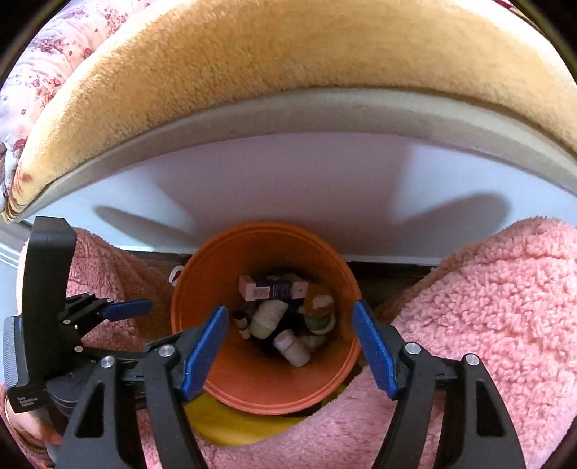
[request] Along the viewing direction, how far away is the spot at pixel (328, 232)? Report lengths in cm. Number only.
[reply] 27.4
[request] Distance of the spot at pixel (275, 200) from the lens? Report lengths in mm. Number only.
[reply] 210
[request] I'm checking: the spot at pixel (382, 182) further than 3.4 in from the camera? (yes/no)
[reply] Yes.
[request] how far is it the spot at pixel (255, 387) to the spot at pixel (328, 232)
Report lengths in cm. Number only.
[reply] 24.1
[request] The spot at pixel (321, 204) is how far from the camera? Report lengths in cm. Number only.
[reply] 20.6
